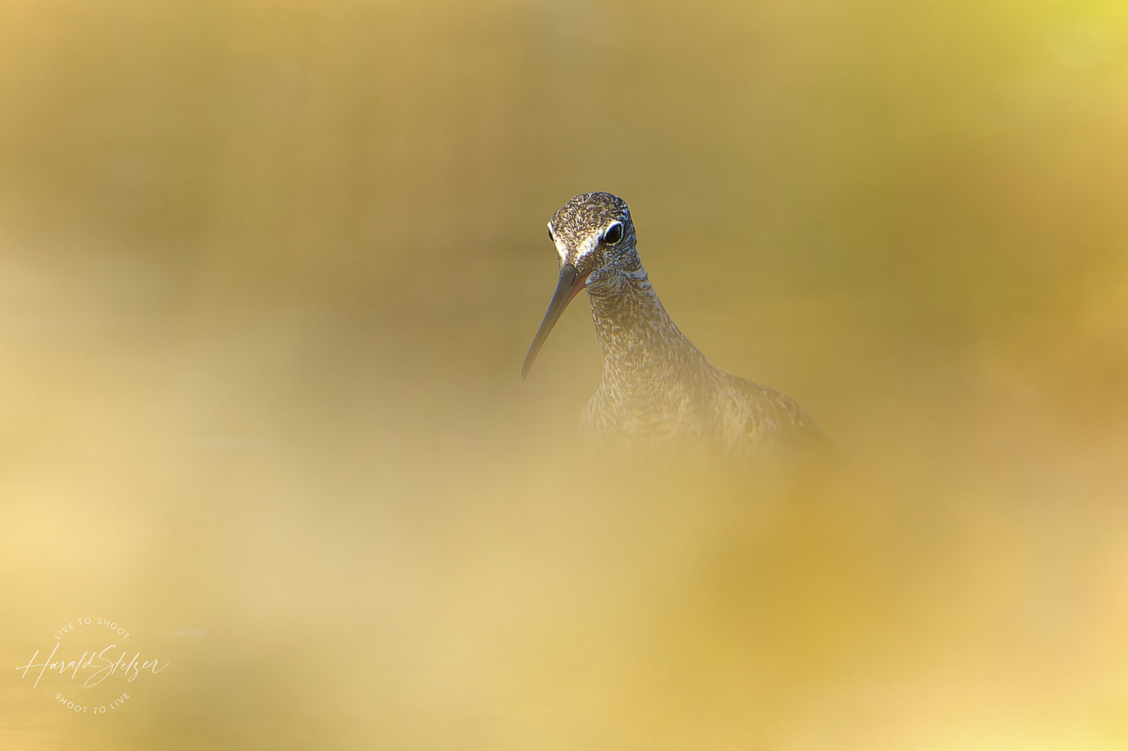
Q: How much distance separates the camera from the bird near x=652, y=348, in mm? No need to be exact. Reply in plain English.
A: The camera sees the bird near x=652, y=348 at a depth of 346 millimetres.
